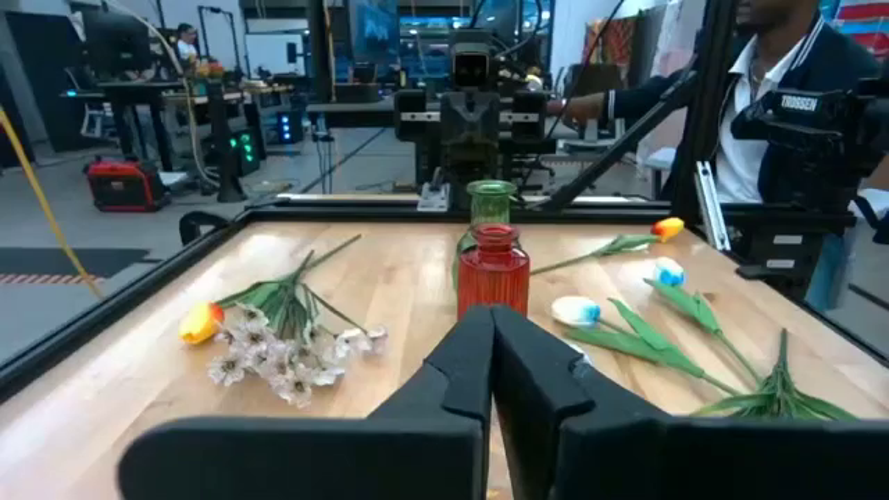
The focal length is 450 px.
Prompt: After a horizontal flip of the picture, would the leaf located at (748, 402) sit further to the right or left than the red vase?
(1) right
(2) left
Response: (2) left

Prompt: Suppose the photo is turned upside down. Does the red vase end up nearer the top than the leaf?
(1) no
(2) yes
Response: (1) no

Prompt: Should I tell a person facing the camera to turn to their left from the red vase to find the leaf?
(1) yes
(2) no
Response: (1) yes

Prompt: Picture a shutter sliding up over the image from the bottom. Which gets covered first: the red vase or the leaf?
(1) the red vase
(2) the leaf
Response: (2) the leaf

